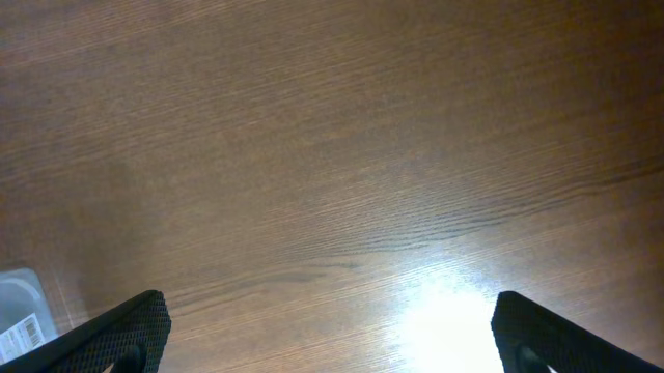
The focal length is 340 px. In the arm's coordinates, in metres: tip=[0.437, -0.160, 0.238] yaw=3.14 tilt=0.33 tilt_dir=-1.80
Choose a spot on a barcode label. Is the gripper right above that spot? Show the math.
Barcode label: at (22, 338)
Going straight down, the gripper lands at: (311, 193)
Gap right in the picture ~ -0.258 m
Gap up in the picture ~ -0.122 m
Picture right, in the arm's axes = (cos(yaw), sin(yaw)) = (cos(3.14), sin(3.14)) = (-1.000, 0.002)
Picture up, in the arm's axes = (-sin(yaw), cos(yaw)) = (-0.002, -1.000)
Move = gap right * picture right + gap up * picture up = -0.258 * (-1.000, 0.002) + (-0.122) * (-0.002, -1.000) = (0.258, 0.121) m
Goal = tip + move = (0.437, -0.160) + (0.258, 0.121) = (0.695, -0.039) m
Length of the move = sqrt(0.258**2 + 0.121**2) = 0.285 m
Lined up (within 0.02 m)? 0.285 >= 0.02, so no
